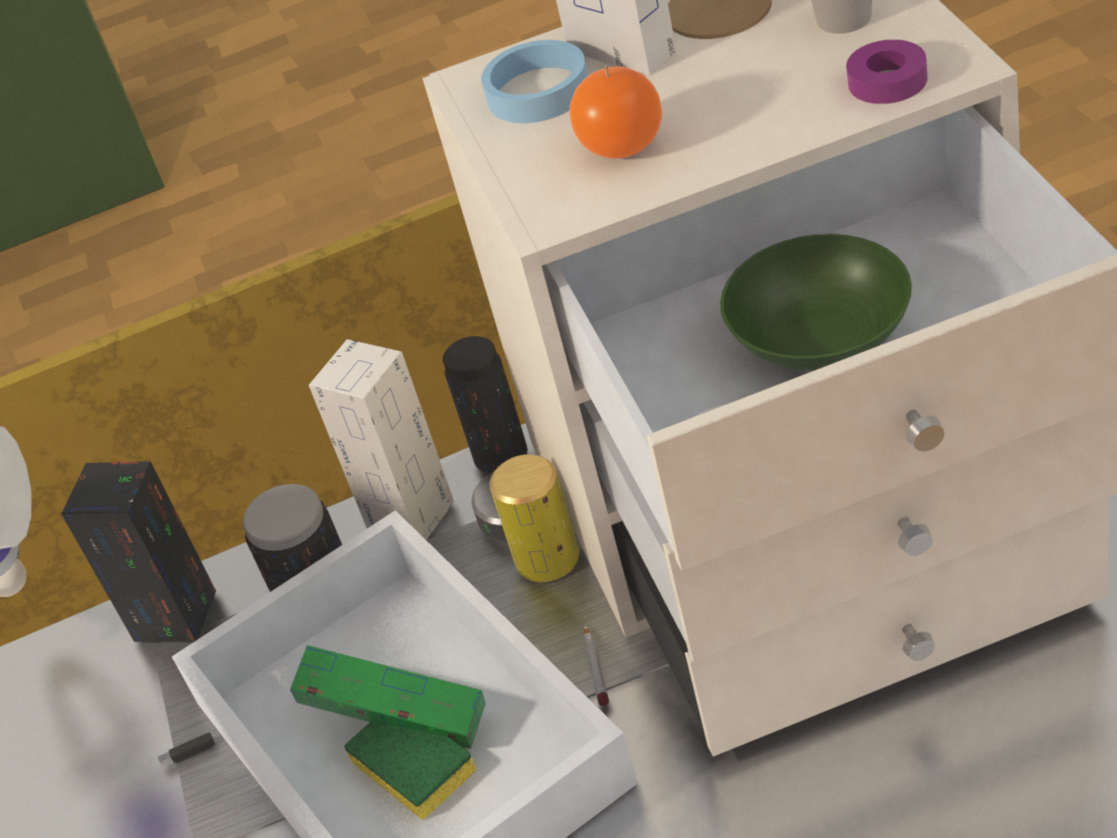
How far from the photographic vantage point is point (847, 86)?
1.478 m

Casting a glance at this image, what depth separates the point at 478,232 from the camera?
1.642m

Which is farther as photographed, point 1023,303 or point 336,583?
point 336,583

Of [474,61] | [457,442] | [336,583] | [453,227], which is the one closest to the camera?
[474,61]

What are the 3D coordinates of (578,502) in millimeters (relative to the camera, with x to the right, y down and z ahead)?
(19, 78, 1673)

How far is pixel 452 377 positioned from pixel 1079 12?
2283 millimetres

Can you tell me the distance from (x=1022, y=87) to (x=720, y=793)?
7.476 ft

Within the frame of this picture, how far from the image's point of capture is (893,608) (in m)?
1.527

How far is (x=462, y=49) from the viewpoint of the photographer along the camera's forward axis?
4013 mm

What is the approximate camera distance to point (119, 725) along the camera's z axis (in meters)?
1.768

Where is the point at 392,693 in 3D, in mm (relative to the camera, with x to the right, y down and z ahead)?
(-152, 251, 1643)

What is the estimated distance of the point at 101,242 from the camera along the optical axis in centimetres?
374.8

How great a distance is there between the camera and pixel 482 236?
1622 mm

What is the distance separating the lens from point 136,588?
177.6 centimetres

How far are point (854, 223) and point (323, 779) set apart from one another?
70.1cm

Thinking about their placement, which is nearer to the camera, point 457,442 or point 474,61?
point 474,61

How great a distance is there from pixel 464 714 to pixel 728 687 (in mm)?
256

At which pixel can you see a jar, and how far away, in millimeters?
(483,402), 1839 millimeters
